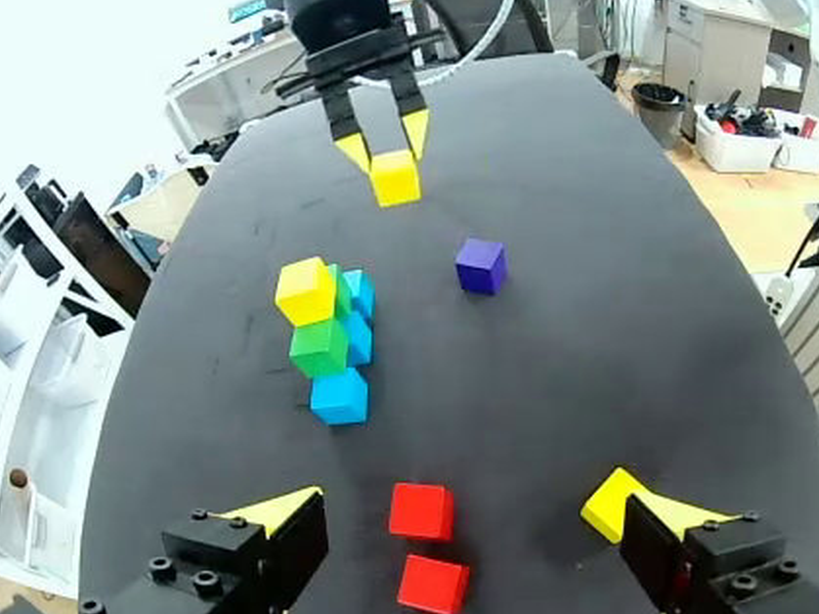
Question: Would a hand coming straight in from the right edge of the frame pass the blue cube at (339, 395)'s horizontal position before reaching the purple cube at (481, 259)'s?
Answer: No.

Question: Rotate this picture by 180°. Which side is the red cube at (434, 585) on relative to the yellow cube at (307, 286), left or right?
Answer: Left.

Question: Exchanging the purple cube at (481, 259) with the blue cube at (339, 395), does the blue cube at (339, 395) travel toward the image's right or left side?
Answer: Right.

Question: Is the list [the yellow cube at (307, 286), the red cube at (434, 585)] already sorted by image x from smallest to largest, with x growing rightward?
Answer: Yes.

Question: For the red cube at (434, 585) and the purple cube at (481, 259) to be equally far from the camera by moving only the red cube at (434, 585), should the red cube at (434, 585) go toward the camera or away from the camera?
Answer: Away from the camera.

